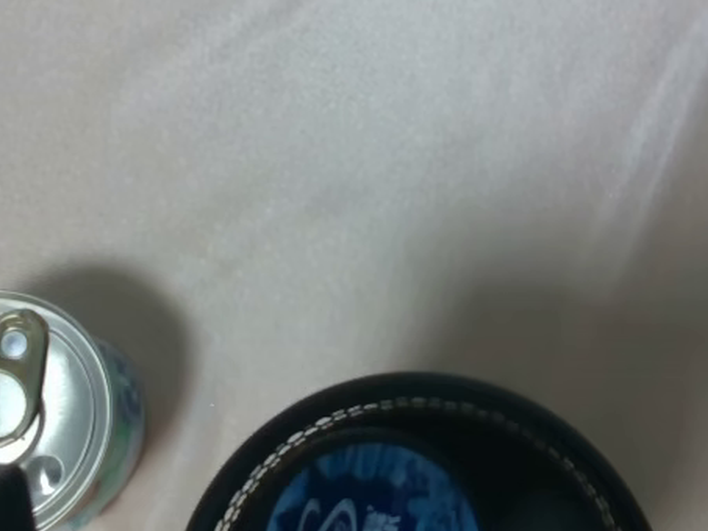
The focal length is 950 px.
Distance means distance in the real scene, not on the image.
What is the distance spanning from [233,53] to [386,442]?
0.551 feet

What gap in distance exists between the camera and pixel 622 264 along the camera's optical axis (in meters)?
0.279

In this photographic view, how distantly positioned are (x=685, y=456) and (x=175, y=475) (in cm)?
14.5

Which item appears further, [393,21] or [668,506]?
[393,21]

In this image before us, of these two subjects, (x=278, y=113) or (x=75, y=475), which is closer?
(x=75, y=475)

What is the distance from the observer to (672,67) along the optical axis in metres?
0.291

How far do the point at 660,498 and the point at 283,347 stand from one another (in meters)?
0.115

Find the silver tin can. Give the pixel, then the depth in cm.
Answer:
(3, 414), 24.8 cm

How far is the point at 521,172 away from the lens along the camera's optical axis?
28.8 cm

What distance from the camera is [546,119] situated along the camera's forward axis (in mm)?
291

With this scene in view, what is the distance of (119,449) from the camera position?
256 mm

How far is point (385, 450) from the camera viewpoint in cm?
17.8

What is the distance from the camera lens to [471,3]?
30.2cm

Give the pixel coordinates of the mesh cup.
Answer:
[416, 428]

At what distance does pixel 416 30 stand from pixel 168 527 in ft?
0.553

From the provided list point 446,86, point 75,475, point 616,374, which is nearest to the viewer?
point 75,475

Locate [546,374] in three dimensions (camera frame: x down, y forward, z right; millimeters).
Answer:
(31, 273, 56)

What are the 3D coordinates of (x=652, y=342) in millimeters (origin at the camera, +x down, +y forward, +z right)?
(22, 273, 86)

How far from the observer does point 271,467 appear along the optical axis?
0.178 metres
